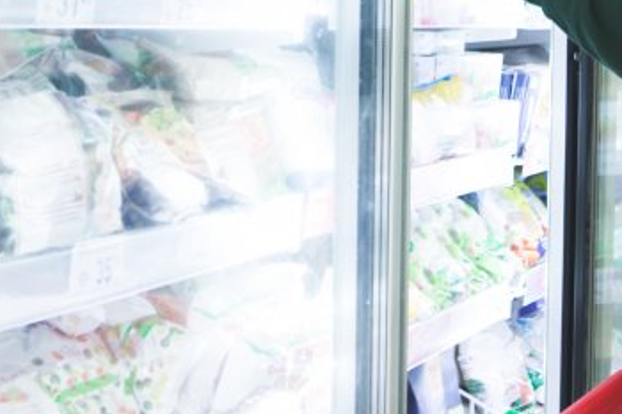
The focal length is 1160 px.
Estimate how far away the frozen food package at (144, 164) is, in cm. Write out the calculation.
Opposite edges: (104, 98), (137, 229)
Real size ≈ 18.7 cm
Size in pixels = √((137 - 104)² + (229 - 98)²) = 135 px
Depth = focal length · real size / size in pixels = 1160 · 18.7 / 135 = 160.7 cm
